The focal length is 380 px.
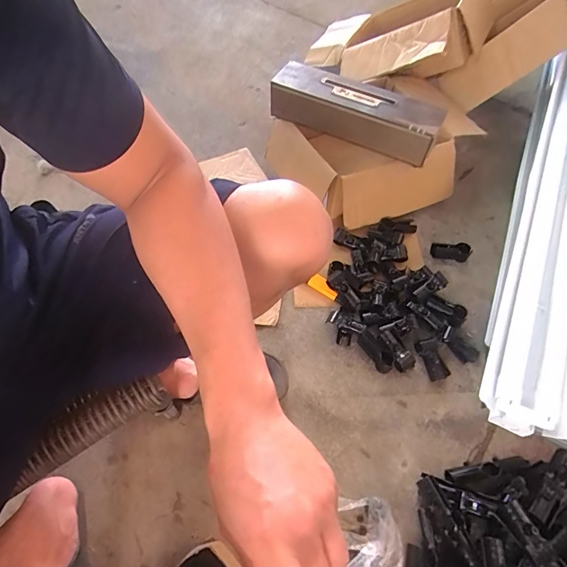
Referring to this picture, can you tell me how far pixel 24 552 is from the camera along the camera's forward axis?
45.3 cm

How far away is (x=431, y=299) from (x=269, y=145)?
57.9 centimetres

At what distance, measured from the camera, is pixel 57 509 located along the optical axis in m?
0.524

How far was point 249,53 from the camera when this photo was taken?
4.641ft

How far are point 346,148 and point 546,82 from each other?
771 mm

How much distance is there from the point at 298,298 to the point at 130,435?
15.80 inches

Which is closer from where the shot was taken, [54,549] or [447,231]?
[54,549]

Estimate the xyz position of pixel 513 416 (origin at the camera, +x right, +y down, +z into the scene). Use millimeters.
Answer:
(313, 181, 518)

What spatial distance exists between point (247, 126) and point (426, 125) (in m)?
0.551

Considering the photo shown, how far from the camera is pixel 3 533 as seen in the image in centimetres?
45.1

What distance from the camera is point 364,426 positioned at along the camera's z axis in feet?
2.226

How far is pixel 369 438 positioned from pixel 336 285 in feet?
0.968

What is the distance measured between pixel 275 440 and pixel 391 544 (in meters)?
0.426

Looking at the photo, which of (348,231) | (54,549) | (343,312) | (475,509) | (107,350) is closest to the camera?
(107,350)

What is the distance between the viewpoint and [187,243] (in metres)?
0.319

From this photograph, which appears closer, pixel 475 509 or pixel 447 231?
pixel 475 509

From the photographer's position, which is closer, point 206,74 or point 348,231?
point 348,231

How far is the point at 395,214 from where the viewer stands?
89.1cm

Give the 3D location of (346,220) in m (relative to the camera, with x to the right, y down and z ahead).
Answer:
(0.144, -0.146, 0.875)

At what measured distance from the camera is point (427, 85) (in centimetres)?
110.7

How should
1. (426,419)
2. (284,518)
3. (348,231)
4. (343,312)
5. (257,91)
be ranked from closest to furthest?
(284,518) < (426,419) < (343,312) < (348,231) < (257,91)

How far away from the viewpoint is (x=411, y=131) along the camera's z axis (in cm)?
79.0

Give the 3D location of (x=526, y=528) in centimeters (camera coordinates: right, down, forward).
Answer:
(34.5, 34.7, 53.8)
